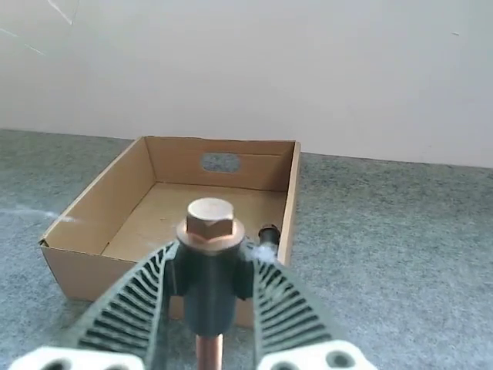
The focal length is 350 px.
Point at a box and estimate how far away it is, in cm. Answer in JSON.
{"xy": [99, 207], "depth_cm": 31.6}
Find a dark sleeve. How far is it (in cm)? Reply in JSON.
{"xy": [210, 286], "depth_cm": 10.9}
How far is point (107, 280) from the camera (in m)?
0.26
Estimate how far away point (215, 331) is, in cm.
11.9
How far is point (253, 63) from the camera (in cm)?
41.7
